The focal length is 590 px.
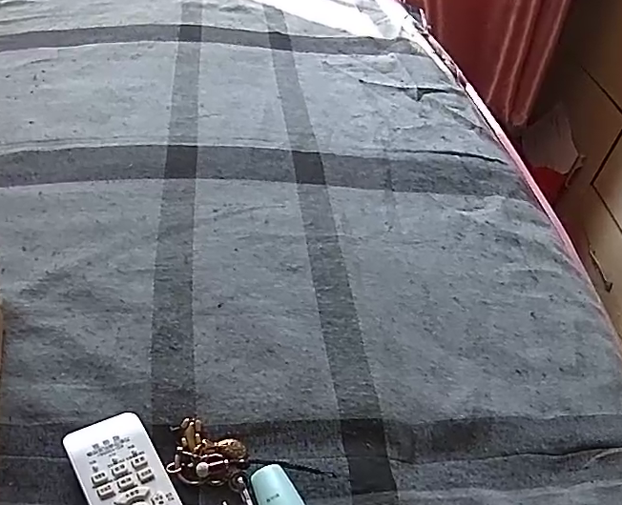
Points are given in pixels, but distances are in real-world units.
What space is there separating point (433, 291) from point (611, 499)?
206 mm

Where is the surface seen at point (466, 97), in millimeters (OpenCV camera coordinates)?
(204, -212, 739)

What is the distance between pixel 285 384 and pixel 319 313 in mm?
70

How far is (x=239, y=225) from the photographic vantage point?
47.6 cm

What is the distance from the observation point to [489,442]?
0.36 metres

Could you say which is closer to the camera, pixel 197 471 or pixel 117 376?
pixel 197 471

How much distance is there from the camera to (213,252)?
44.5 cm

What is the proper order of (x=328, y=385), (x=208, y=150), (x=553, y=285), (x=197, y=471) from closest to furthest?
(x=197, y=471) < (x=328, y=385) < (x=553, y=285) < (x=208, y=150)

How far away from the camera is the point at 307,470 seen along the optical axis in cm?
31.1

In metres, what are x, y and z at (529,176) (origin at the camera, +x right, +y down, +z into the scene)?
(0.275, -0.109, 0.709)

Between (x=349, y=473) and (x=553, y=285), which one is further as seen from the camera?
(x=553, y=285)

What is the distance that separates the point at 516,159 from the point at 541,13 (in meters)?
0.66

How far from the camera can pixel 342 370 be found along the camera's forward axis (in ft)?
1.26

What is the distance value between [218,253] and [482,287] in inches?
8.33

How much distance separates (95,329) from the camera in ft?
1.22

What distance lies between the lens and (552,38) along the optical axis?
1.19 m

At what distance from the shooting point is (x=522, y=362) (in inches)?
16.42

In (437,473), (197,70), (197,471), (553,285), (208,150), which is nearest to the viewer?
(197,471)

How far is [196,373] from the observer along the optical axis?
0.36m

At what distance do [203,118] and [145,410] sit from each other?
13.68 inches

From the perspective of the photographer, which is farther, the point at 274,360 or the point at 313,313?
the point at 313,313

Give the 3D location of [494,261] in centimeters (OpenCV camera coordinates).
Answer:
(15.8, 0.1, 49.6)

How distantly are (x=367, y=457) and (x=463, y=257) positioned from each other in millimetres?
220
